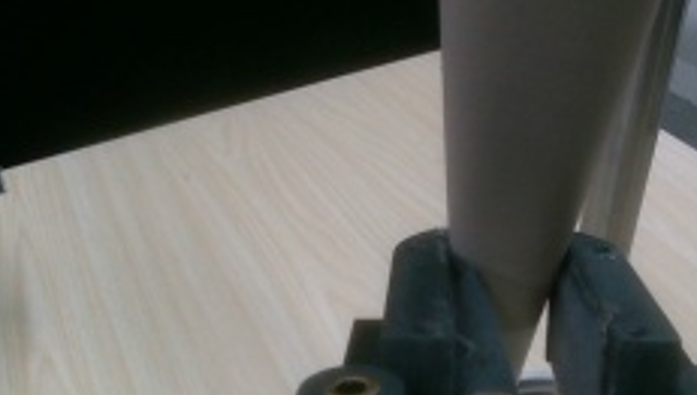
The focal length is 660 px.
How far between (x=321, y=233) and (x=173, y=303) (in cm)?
11.6

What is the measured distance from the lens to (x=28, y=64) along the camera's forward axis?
0.769 m

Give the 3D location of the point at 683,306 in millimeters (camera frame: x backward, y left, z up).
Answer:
(-417, -228, -74)

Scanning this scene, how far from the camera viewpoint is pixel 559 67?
2.56 inches

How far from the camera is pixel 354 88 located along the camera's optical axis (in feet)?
2.239

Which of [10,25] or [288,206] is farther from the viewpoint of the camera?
[10,25]

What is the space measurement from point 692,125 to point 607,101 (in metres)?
2.081

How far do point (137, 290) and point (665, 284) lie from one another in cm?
36.9

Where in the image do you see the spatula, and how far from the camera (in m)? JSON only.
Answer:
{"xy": [556, 58], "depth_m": 0.065}

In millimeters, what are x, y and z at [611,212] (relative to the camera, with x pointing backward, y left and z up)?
(-224, -94, -5)

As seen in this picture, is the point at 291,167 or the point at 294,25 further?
the point at 294,25

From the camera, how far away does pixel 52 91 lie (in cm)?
78.8

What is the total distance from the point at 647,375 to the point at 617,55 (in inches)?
1.39

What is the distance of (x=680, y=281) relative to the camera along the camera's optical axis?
0.435m

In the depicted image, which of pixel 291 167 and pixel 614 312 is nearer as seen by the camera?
pixel 614 312

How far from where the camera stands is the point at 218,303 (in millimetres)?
459

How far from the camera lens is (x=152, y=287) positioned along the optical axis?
476 millimetres

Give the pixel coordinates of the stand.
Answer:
(644, 161)

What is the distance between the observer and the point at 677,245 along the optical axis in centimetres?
46.4
